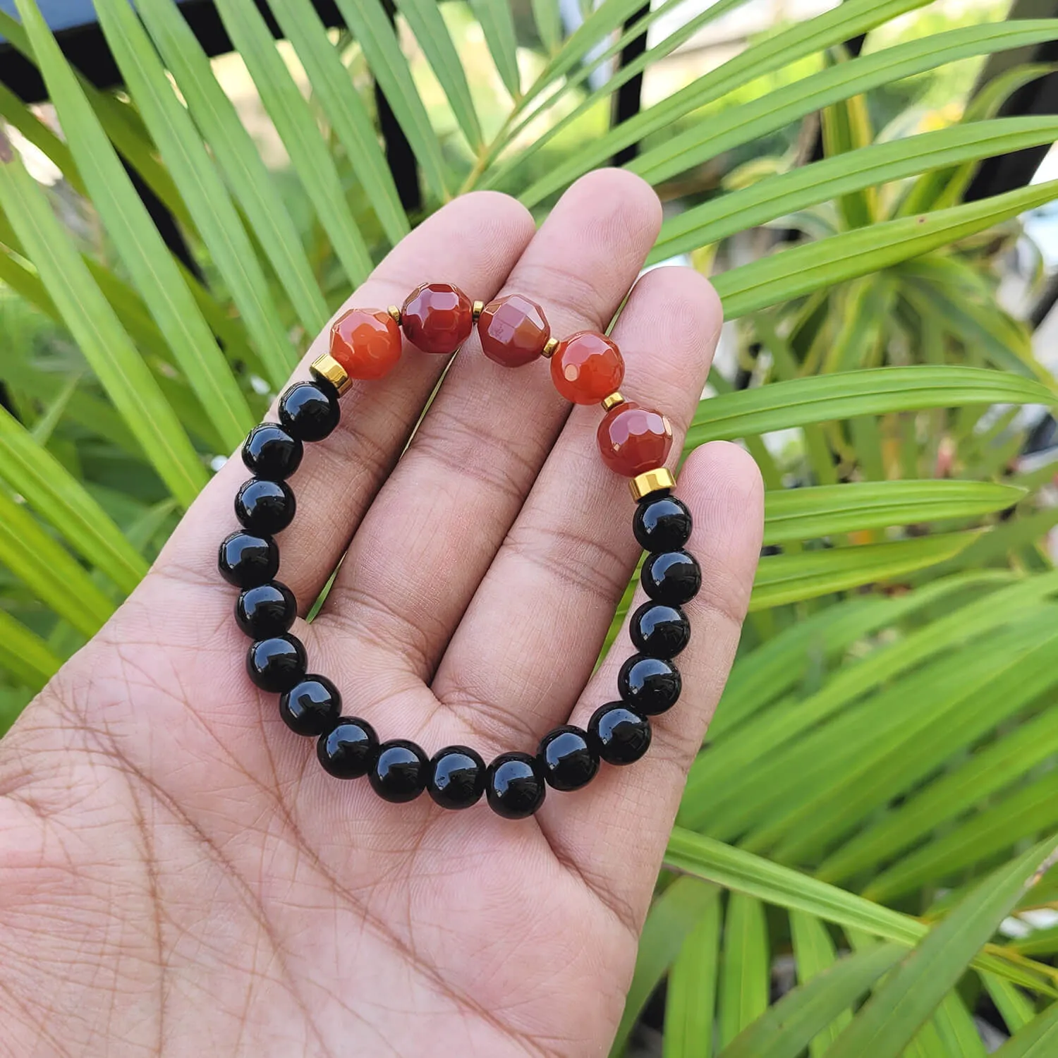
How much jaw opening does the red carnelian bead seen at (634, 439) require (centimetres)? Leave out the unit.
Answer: 1.0
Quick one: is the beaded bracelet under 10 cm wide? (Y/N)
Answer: Y
